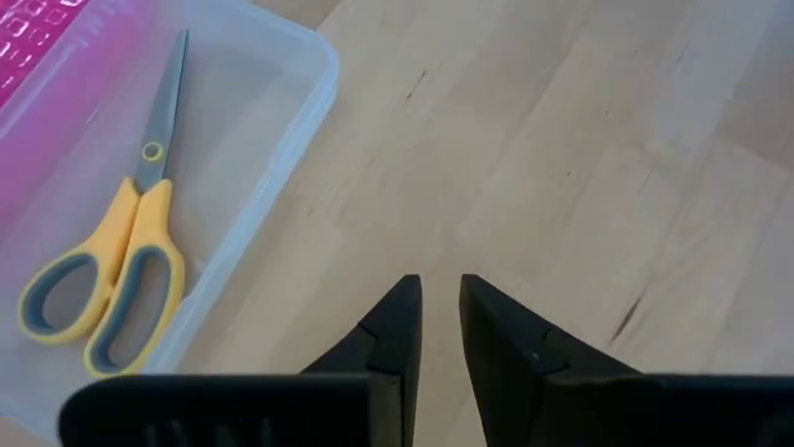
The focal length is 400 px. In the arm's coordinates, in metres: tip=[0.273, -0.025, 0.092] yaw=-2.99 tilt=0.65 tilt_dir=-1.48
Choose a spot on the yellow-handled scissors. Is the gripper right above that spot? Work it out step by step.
Yellow-handled scissors: at (114, 268)
Spot straight below the gripper: (413, 323)
Error right in the image ≈ -0.152 m
Error up in the image ≈ 0.026 m
Image right, in the arm's axes = (cos(yaw), sin(yaw)) = (cos(-2.99), sin(-2.99)) = (-0.989, -0.151)
Image up, in the arm's axes = (-sin(yaw), cos(yaw)) = (0.151, -0.989)
Move = error right × image right + error up × image up = -0.152 × (-0.989, -0.151) + 0.026 × (0.151, -0.989) = (0.154, -0.003) m
New position = tip + move = (0.273, -0.025) + (0.154, -0.003) = (0.427, -0.028) m
Distance to move = √(0.154² + (-0.003)²) = 0.154 m
Lined up (within 0.02 m)? 0.154 ≥ 0.02, so no
